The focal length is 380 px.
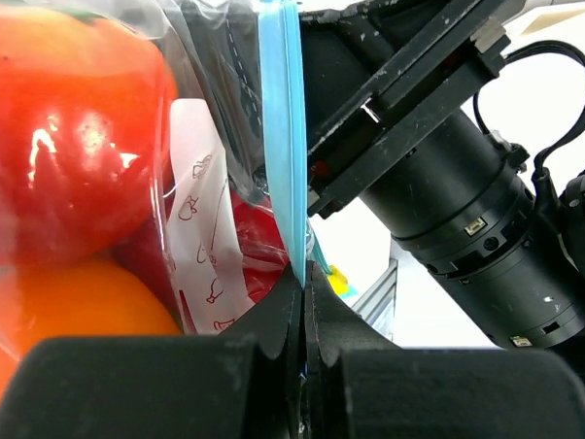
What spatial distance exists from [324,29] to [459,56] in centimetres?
4.5

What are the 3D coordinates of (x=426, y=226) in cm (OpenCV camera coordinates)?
(5.5, 0.3, 15.5)

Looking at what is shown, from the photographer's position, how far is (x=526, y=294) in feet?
0.497

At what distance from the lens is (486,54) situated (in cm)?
11.7

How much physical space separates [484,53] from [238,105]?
8.3 centimetres

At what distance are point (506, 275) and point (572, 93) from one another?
493 millimetres

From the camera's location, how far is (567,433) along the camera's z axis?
28mm

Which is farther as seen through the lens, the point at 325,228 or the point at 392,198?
the point at 325,228

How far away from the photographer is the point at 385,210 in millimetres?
161

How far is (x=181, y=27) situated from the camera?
0.135 metres

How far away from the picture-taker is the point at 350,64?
12.6 cm

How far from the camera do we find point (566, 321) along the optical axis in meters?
0.151

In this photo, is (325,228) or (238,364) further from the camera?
(325,228)

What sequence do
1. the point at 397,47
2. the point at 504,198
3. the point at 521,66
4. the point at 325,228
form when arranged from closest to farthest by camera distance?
the point at 397,47
the point at 504,198
the point at 325,228
the point at 521,66

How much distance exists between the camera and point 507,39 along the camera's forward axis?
116 mm

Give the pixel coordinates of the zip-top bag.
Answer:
(202, 212)

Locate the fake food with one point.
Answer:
(72, 144)

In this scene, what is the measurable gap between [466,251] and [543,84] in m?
0.497

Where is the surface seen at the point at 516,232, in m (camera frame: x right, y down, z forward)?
(0.089, 0.005, 0.148)
